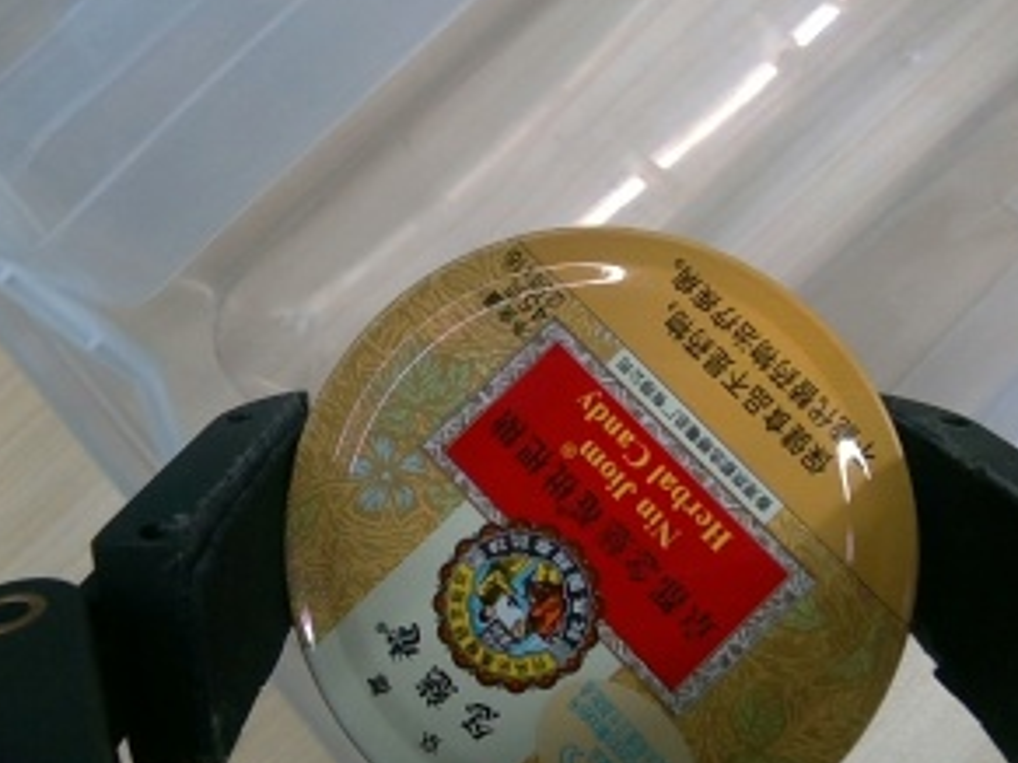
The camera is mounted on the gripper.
<question>Give me the width of the red label at (x=564, y=463), please. Tell me briefly.</question>
<answer>roughly 1.4 centimeters</answer>
<question>How long is it, the red label at (x=564, y=463)? Tell me briefly.</question>
<answer>3.4 centimeters or so.</answer>
<question>How far is the red label at (x=564, y=463) from me, looking through this camera? Tell me briefly.</question>
<answer>Roughly 8.0 centimeters.</answer>
